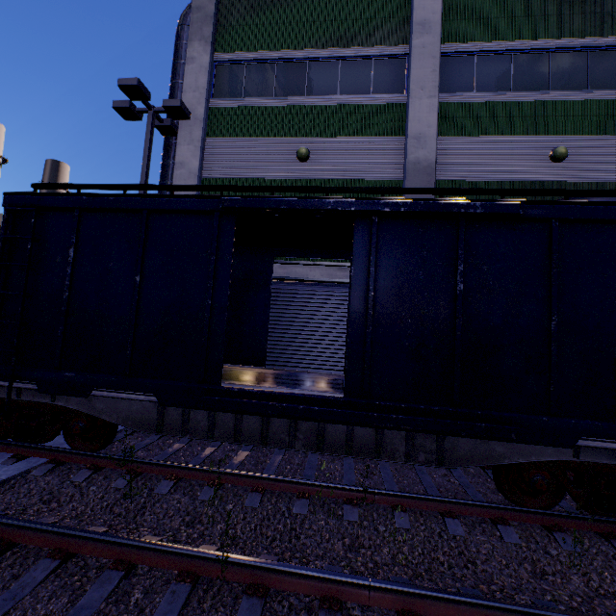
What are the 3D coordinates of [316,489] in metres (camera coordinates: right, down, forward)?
(0.13, 2.99, 5.08)

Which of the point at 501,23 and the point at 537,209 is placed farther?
the point at 501,23

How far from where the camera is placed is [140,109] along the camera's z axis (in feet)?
34.3

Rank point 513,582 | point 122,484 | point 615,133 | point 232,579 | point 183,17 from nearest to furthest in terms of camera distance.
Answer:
point 232,579
point 513,582
point 122,484
point 615,133
point 183,17

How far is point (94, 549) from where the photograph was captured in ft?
11.5

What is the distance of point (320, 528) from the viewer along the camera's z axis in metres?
4.39

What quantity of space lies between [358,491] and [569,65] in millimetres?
14205

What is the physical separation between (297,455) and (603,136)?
13071 mm

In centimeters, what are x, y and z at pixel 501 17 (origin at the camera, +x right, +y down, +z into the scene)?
(647, -969, 1028)

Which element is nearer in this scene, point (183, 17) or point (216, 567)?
point (216, 567)

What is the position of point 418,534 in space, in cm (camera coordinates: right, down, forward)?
(157, 322, 438)

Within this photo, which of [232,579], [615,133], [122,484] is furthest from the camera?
[615,133]

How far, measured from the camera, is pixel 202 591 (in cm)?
317

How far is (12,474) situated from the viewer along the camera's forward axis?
16.8ft

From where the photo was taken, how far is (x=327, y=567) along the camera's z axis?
360 cm

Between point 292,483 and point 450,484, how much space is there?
3144mm

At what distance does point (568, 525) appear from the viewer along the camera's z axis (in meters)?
4.62

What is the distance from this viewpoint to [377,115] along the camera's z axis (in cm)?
1048

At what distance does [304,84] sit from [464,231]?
9559mm

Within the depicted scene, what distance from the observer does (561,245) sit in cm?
464

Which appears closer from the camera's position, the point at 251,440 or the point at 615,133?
the point at 251,440

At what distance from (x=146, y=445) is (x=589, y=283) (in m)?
8.68

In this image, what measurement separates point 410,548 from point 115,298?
19.6 feet
